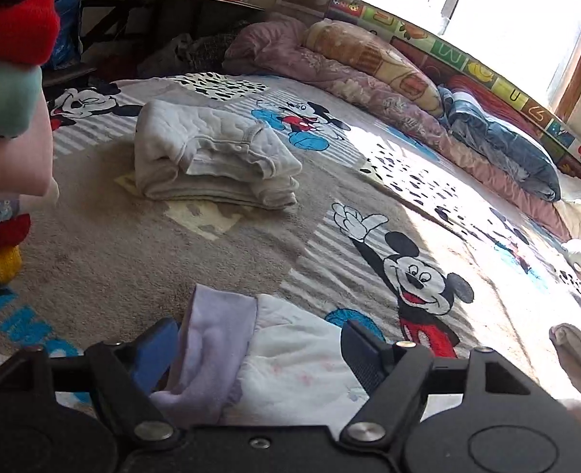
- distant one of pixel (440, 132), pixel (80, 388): pixel (440, 132)
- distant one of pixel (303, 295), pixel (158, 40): pixel (158, 40)
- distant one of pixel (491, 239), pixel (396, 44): pixel (396, 44)
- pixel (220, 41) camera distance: 135.0 centimetres
